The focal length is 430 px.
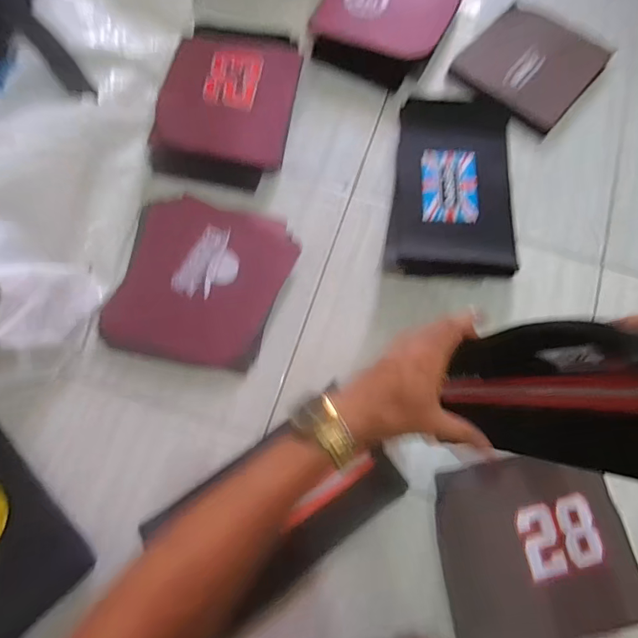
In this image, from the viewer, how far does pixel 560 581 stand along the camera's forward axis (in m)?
0.502

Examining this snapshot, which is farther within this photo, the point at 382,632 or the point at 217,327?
the point at 217,327

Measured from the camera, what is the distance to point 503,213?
65.8 cm

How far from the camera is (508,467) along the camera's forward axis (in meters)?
0.539

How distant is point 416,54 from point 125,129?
0.494 metres

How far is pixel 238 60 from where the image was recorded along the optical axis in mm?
721

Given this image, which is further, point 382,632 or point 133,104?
point 133,104

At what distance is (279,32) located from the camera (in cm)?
76.6

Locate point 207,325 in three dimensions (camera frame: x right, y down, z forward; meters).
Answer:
(-0.156, 0.009, 0.625)

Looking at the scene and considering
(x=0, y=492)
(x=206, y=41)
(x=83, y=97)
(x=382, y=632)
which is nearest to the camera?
(x=382, y=632)

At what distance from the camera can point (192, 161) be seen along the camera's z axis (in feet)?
2.238

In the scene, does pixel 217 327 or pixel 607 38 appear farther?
pixel 607 38

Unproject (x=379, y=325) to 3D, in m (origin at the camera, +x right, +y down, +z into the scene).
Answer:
(0.091, 0.009, 0.632)

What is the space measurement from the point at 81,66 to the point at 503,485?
80.6cm

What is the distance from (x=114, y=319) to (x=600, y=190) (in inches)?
30.85

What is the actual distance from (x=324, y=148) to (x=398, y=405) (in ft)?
1.682

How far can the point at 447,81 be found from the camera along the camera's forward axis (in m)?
0.751

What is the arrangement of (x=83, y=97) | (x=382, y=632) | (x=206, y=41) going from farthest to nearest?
(x=206, y=41) → (x=83, y=97) → (x=382, y=632)

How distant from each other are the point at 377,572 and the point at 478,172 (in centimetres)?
58.8

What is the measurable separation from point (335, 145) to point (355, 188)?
0.087 meters

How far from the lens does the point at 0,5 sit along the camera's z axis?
0.581 meters

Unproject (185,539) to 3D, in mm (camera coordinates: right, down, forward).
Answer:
(-85, 141, 284)

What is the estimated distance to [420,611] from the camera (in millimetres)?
512
